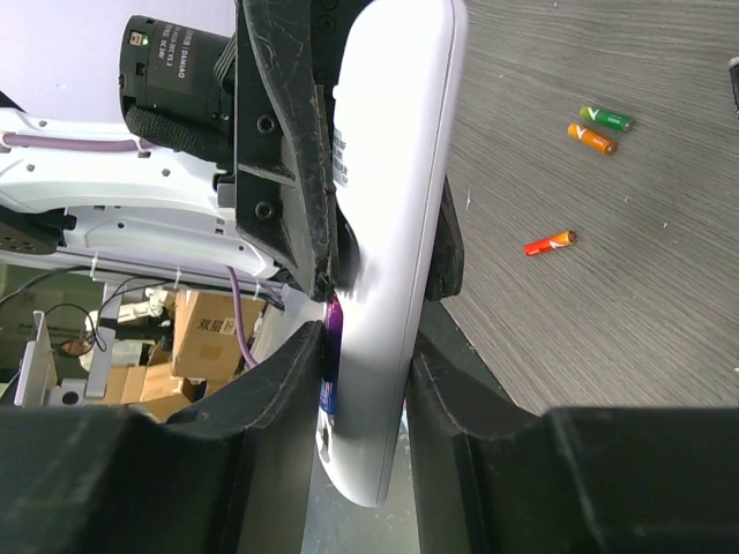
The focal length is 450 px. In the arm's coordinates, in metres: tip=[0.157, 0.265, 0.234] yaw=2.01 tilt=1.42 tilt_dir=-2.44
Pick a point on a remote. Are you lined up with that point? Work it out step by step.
Remote: pixel (398, 196)
Going straight down, the gripper lands at: (697, 386)
Gap right in the picture ≈ 0.060 m, ignoring height (the point only appears left of the landing spot because of the viewpoint)
Gap up in the picture ≈ 0.012 m
Picture right, in the arm's axes = (cos(yaw), sin(yaw)) = (cos(2.01), sin(2.01)) = (-0.425, 0.905)
Picture up, in the arm's axes = (-sin(yaw), cos(yaw)) = (-0.905, -0.425)
Move = gap right · picture right + gap up · picture up = 0.060 · (-0.425, 0.905) + 0.012 · (-0.905, -0.425) = (-0.036, 0.049) m
Goal = tip + move = (0.157, 0.265) + (-0.036, 0.049) = (0.121, 0.314) m
Distance to move = √((-0.036)² + 0.049²) = 0.061 m
Lined up (within 0.02 m)? 0.061 ≥ 0.02, so no
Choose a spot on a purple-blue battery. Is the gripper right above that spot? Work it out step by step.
Purple-blue battery: pixel (333, 335)
Going straight down, the gripper lands at: (697, 386)
Gap right in the picture ≈ 0.018 m, ignoring height (the point only appears left of the landing spot because of the viewpoint)
Gap up in the picture ≈ -0.009 m, ignoring height (the point only appears above the landing spot because of the viewpoint)
Picture right, in the arm's axes = (cos(yaw), sin(yaw)) = (cos(2.01), sin(2.01)) = (-0.425, 0.905)
Picture up, in the arm's axes = (-sin(yaw), cos(yaw)) = (-0.905, -0.425)
Move = gap right · picture right + gap up · picture up = 0.018 · (-0.425, 0.905) + (-0.009) · (-0.905, -0.425) = (0.000, 0.020) m
Goal = tip + move = (0.157, 0.265) + (0.000, 0.020) = (0.157, 0.285) m
Distance to move = √(0.000² + 0.020²) = 0.02000 m
Lined up (within 0.02 m)? 0.02000 ≥ 0.02, so no
